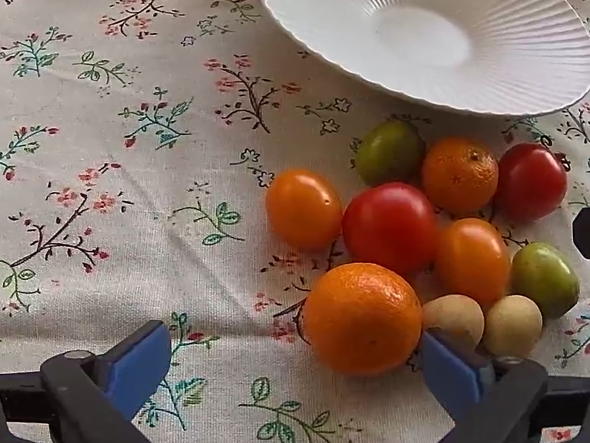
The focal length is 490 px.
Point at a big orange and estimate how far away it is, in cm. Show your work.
Pixel: (361, 316)
Endpoints: (302, 319), (421, 319)
Span in pixels = 421 - 302 = 119 px
True span ~ 4.3 cm
Depth = focal length * true span / span in pixels = 490 * 4.3 / 119 = 17.7 cm
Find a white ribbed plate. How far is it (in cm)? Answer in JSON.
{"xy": [412, 7], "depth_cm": 30.9}
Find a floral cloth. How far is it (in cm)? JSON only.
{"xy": [105, 105], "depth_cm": 25.2}
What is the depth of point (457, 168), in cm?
21.0
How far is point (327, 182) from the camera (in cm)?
21.0
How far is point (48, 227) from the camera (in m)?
0.210
